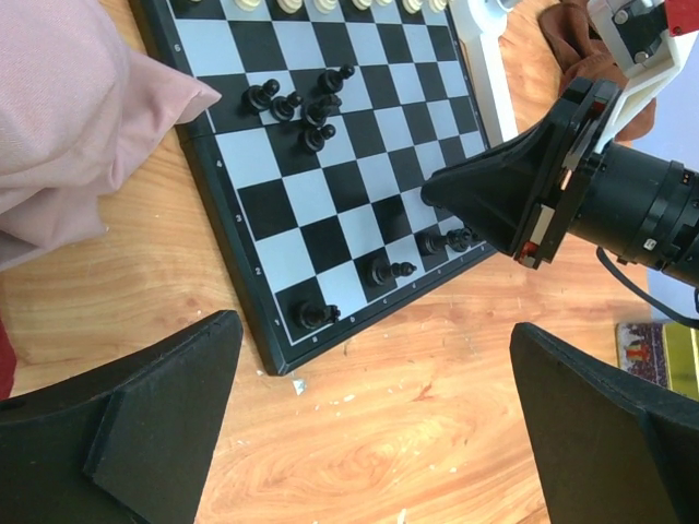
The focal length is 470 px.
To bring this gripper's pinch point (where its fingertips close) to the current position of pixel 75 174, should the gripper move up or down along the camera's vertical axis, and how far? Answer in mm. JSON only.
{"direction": "up", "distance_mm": 49}

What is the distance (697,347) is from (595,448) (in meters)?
0.735

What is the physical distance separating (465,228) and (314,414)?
7.70 inches

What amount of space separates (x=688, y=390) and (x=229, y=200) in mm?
718

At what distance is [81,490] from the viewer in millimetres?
73

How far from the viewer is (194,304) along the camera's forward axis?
0.265 m

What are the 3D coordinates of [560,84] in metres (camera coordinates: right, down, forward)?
(0.268, -0.225, 0.582)

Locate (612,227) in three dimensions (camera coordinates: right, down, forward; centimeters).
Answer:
(14.2, -1.9, 24.7)

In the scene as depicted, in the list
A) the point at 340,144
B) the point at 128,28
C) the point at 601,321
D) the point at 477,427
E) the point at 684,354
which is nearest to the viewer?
the point at 128,28

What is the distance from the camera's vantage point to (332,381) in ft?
1.032

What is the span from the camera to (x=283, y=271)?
0.931 feet

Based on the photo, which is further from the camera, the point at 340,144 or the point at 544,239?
the point at 340,144

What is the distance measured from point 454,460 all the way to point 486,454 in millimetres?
43

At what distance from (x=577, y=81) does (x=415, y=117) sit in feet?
0.465

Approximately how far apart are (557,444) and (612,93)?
21.2 centimetres

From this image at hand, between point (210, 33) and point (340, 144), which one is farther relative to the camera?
point (340, 144)

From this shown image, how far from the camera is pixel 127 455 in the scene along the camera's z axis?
85 mm

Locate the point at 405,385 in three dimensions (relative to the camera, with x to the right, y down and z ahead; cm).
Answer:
(4.3, 9.4, 35.5)

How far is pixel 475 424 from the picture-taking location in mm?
400

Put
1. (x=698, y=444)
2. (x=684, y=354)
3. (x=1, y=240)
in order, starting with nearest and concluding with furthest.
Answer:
1. (x=698, y=444)
2. (x=1, y=240)
3. (x=684, y=354)

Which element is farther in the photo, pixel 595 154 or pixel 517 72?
pixel 517 72

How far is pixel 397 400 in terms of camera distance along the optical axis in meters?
0.348

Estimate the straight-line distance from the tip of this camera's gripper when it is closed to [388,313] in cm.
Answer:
18.4

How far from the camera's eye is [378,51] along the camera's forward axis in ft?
1.168

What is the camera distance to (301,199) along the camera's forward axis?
0.978ft

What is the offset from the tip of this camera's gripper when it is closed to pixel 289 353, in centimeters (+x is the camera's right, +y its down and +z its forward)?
(-4.2, 3.4, 13.0)

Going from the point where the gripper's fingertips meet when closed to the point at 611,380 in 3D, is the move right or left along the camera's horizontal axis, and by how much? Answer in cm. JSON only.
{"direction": "right", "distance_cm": 4.4}
